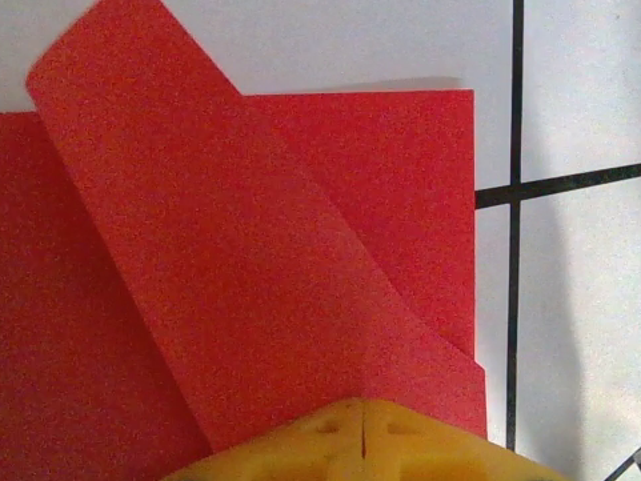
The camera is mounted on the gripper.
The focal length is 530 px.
**Question:** Farther one, pixel (528, 129) or pixel (376, 255)?
**Answer:** Pixel (528, 129)

**Question:** whats closer to the camera pixel (393, 73) or pixel (535, 373)
**Answer:** Pixel (393, 73)

**Question:** Is it the case that pixel (572, 416) is closer to the camera than pixel (496, 305)?
**Answer:** No

**Question:** Find the distance between pixel (543, 15) and the camera.
**Answer:** 11.2 cm

**Question:** Roughly how far is pixel (376, 255) from pixel (496, 305) in the actual scene?
**Answer:** 4.2 cm

